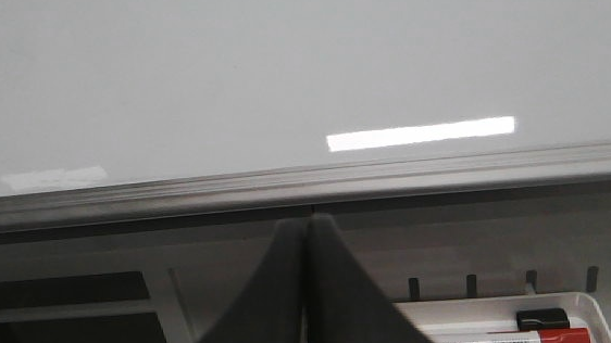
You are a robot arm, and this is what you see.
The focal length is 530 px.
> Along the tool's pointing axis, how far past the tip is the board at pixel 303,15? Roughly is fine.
roughly 0.21 metres
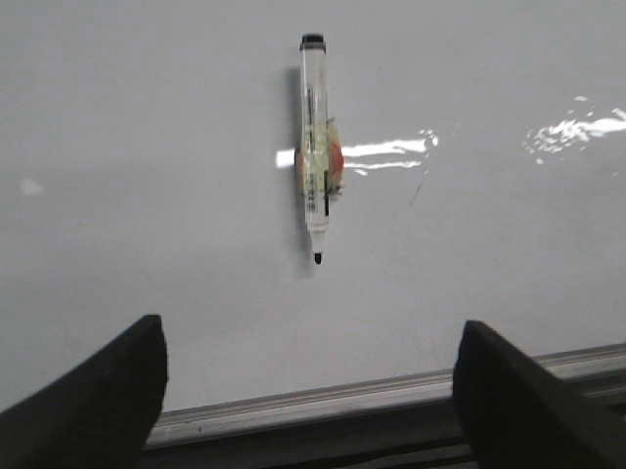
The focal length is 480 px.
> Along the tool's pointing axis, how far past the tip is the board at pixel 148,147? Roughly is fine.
roughly 0.19 metres
